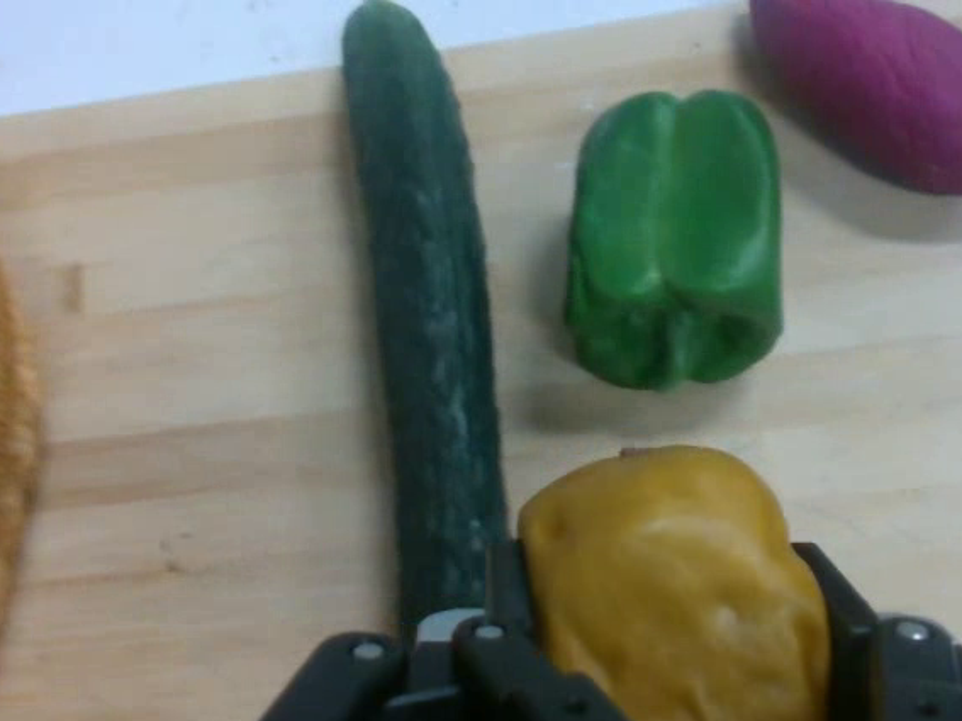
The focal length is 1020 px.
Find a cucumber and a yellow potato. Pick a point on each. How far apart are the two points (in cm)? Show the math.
Cucumber: at (414, 173), depth ≈ 32.5 cm
Yellow potato: at (676, 594), depth ≈ 14.4 cm
Gap across the image ≈ 11.1 cm
Depth gap = 32.5 - 14.4 = 18.1 cm
Distance = √(gap across the image² + depth gap²) = √(11.1² + 18.1²) = 21.2 cm
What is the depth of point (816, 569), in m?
0.161
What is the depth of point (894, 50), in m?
0.319
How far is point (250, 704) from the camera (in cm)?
32.2
